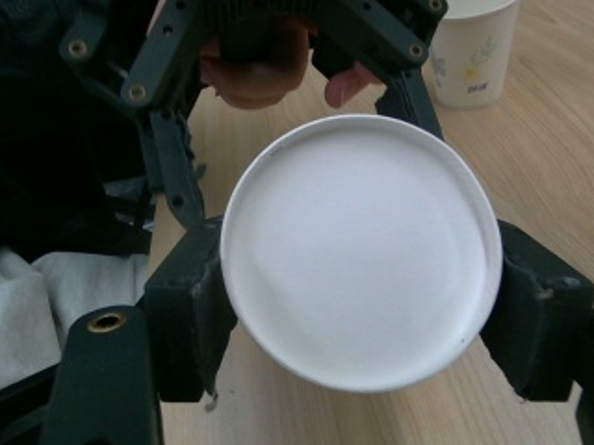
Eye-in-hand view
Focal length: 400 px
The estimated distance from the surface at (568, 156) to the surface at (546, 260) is 23.9 cm.
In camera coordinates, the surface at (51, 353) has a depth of 26.3 cm.
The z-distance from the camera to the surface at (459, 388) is 19.0 cm.
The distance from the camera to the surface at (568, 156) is 26.0 cm.
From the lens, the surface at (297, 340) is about 7.5 cm away.
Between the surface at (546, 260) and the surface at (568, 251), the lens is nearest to the surface at (546, 260).
